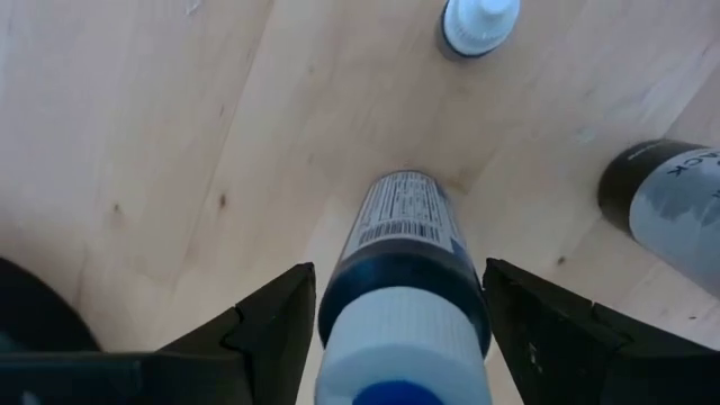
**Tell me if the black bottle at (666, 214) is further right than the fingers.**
yes

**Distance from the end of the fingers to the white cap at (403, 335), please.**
5 centimeters

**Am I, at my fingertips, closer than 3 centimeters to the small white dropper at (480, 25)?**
no

